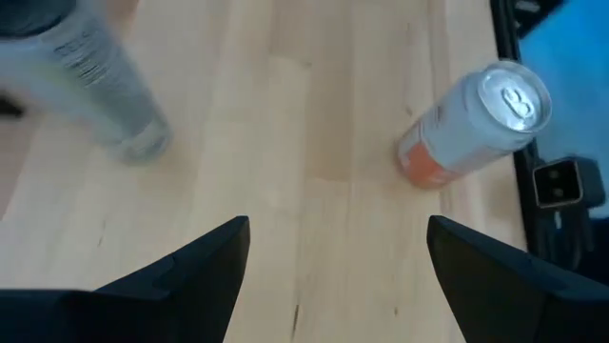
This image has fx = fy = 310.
Query: From the camera, how far is the grey can at (x=100, y=81) in centimeters?
Result: It's 16.7 centimetres away.
Query: Could a parallel gripper set to 4 centimetres close around the silver-topped can at (x=472, y=121)?
Result: no
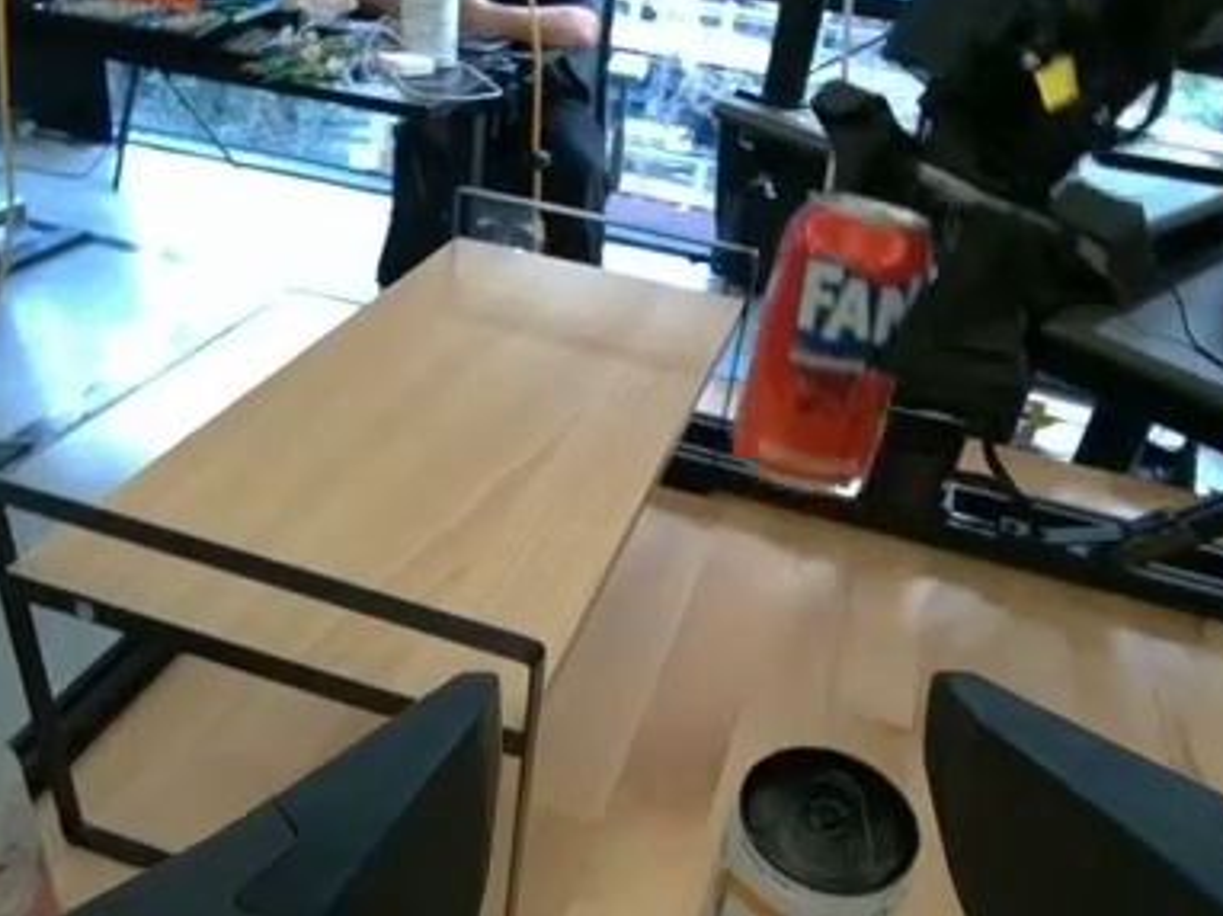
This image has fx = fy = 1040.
Query: From the camera, how far is the red soda can in centimeters?
Result: It's 43.7 centimetres away.
Query: Could a parallel gripper set to 10 centimetres close around the red soda can?
Result: yes
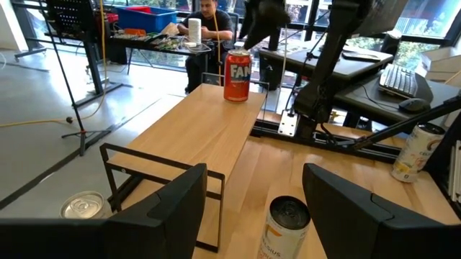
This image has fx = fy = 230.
Query: From the camera, how far is the red aluminium can in centimeters?
Result: It's 56.9 centimetres away.
Query: Could a parallel gripper set to 15 centimetres close around the red aluminium can?
Result: yes
